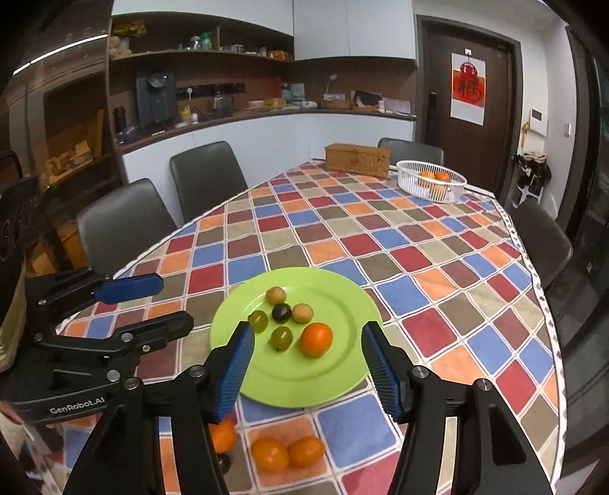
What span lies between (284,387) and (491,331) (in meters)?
0.315

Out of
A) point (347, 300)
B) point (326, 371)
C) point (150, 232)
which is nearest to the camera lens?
point (326, 371)

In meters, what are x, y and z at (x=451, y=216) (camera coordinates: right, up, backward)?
(0.410, 0.134, -0.576)

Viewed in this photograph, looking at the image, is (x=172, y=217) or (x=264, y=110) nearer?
(x=172, y=217)

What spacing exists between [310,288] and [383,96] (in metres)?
2.037

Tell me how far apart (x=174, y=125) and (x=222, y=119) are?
0.367 m

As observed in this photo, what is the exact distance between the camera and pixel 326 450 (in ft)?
0.582

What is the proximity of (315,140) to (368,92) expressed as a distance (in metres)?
0.675

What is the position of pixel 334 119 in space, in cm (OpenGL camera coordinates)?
(21.7, 119.0, -168.6)

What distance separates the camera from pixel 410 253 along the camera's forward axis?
0.434 metres

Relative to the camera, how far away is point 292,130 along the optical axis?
64.18 inches

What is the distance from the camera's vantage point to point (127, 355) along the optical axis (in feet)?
0.298

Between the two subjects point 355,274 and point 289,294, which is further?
point 355,274

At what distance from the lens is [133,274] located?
0.407 metres

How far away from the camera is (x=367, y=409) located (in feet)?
0.696

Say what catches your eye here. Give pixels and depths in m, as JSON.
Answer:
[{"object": "lime-green plate", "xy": [305, 381], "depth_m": 0.235}, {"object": "white basket", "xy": [430, 190], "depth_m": 0.644}, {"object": "wicker box", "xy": [358, 158], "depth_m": 0.824}]

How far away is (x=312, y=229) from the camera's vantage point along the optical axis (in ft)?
1.692

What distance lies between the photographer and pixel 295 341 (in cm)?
28.5
